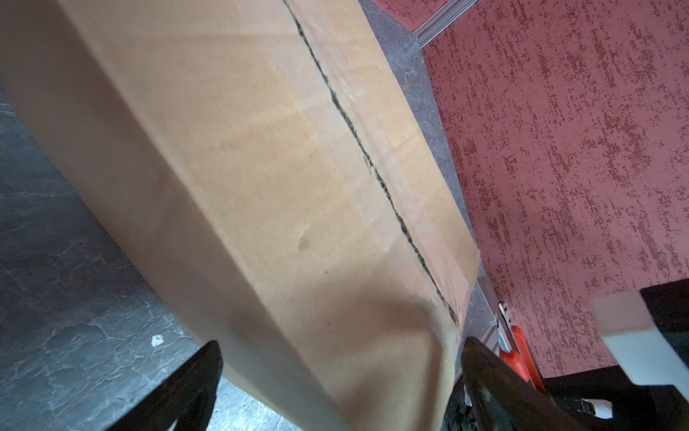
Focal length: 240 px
**Could you estimate how far the spot at pixel column 622, row 90 is from the camera?**
Roughly 46.0 centimeters

**How far into the scene is the spot at pixel column 599, row 156, counting from the camera?**
Roughly 48.9 centimeters

**Please tell me the depth of the spot at pixel column 613, row 54 as seen from the camera.**
Roughly 46.4 centimeters

**Which is the more faraway one, the spot at pixel column 572, row 196 or the spot at pixel column 360, row 201?**
The spot at pixel column 572, row 196

